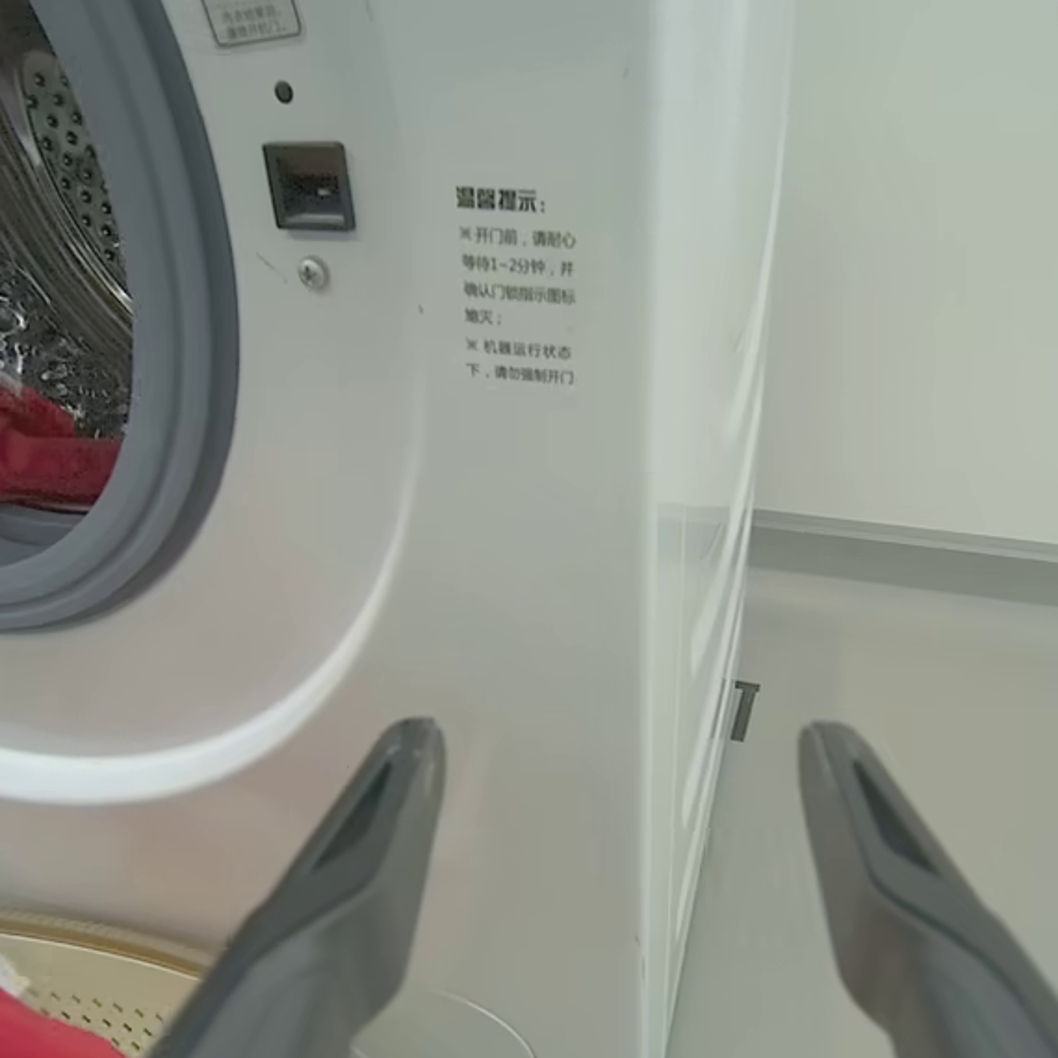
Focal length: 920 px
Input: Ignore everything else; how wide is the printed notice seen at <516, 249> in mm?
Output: About 28 millimeters.
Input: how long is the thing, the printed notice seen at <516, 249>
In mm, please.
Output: About 44 millimeters.
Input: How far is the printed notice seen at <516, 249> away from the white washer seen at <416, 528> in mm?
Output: About 82 millimeters.
